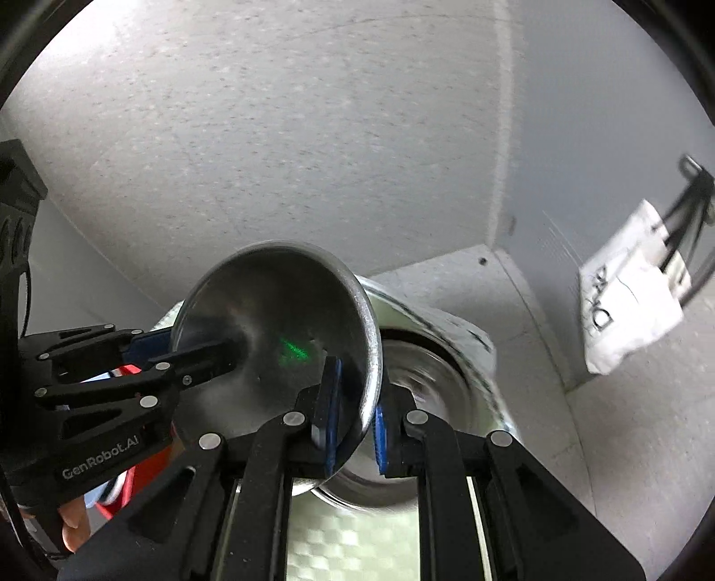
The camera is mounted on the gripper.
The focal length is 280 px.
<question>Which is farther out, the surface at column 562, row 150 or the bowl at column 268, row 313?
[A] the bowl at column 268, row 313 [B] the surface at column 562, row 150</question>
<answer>[B] the surface at column 562, row 150</answer>
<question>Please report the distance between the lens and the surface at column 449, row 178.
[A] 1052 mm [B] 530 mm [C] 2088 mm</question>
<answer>[A] 1052 mm</answer>
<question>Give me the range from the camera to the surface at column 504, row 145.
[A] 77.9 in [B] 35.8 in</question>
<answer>[B] 35.8 in</answer>
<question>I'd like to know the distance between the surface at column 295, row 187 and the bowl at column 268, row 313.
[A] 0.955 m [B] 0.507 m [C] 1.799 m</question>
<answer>[A] 0.955 m</answer>
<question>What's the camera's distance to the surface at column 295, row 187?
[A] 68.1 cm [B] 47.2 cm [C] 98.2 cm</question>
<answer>[C] 98.2 cm</answer>
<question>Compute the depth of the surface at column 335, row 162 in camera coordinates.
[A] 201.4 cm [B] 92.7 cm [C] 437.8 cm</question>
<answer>[B] 92.7 cm</answer>
